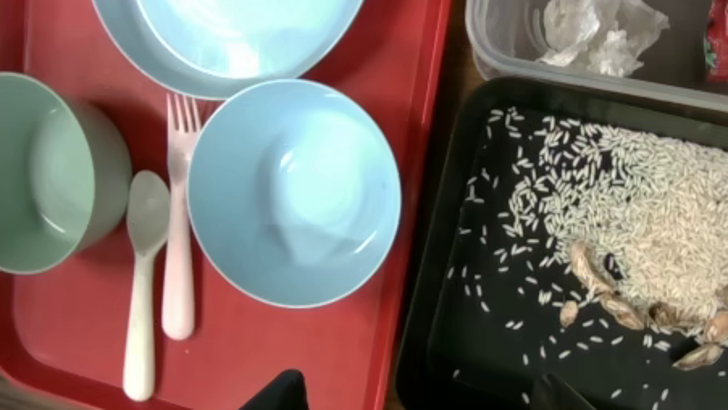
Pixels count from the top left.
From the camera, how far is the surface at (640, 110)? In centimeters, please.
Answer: about 25.7 centimeters
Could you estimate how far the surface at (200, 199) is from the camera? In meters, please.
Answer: about 0.297 meters
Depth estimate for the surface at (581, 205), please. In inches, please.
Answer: about 10.8 inches
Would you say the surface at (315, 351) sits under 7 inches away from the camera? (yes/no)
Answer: no
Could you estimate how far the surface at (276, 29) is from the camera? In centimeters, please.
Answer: about 31.6 centimeters
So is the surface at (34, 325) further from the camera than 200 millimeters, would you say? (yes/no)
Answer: yes
